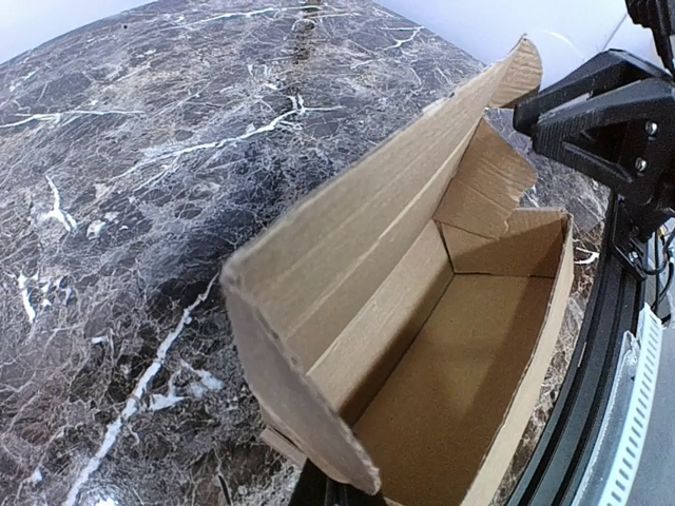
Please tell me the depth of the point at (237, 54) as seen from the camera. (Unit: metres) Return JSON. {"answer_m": 0.366}
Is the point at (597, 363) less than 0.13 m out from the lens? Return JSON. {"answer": false}
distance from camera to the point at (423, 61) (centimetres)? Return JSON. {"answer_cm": 45.5}
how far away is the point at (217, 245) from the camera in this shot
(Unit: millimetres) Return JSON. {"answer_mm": 234}
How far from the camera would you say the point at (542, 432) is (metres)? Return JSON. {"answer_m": 0.207}
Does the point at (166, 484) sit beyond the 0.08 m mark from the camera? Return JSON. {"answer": true}
